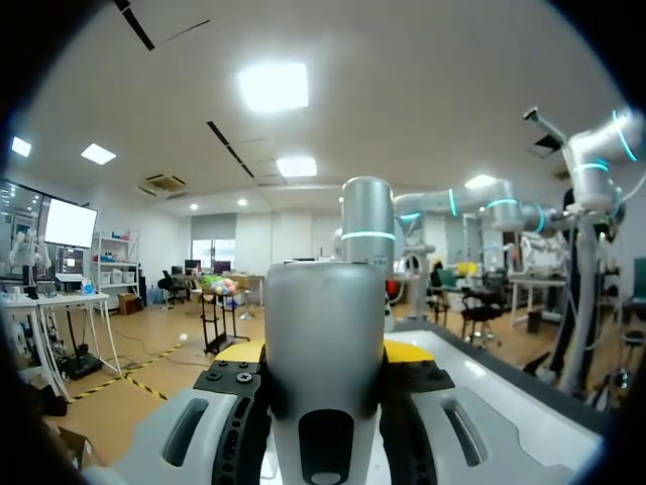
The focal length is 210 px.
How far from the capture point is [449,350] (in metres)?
0.513

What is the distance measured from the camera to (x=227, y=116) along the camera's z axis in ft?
6.012

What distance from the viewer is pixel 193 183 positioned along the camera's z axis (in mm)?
3504

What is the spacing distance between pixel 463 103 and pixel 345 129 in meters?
1.475

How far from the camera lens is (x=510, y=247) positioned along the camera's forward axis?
150.61 inches

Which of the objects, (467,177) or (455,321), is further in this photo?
(467,177)

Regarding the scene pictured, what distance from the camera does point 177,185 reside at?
3.366 meters

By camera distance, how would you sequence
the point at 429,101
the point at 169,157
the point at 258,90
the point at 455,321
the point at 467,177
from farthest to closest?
the point at 467,177 → the point at 455,321 → the point at 169,157 → the point at 429,101 → the point at 258,90

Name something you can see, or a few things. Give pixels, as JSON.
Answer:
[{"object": "probe", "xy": [325, 345]}]

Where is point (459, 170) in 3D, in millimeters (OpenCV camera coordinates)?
(2367, -1434, 3129)

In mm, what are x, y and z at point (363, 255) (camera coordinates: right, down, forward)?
(59, 9, 348)

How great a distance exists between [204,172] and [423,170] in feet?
12.619

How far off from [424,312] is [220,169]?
3719 mm

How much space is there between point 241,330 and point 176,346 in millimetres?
1188

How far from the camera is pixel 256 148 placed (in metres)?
2.626

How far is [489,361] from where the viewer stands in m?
0.385

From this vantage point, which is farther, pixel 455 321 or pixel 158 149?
pixel 455 321

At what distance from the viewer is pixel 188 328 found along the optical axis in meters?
2.681
